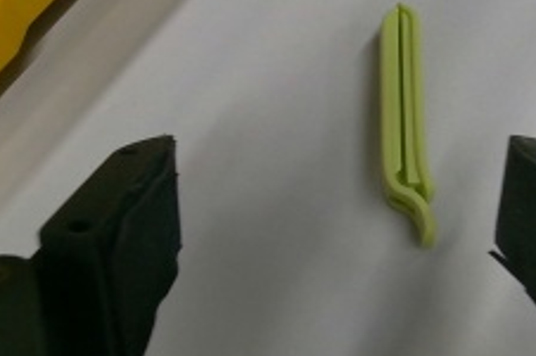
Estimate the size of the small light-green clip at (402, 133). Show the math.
Physical size ≈ 5.8 cm
Edges: (392, 11), (410, 221)
Size in pixels = √((410 − 392)² + (221 − 11)²) = 211 px
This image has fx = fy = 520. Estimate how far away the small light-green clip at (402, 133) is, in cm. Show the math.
Depth = focal length × physical size / size in pixels = 520 × 5.8 / 211 = 14.3 cm
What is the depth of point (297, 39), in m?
0.158
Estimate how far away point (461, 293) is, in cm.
12.5
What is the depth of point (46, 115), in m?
0.159
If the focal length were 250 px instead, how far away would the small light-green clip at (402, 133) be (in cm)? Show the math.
Depth = focal length × physical size / size in pixels = 250 × 5.8 / 211 = 6.9 cm
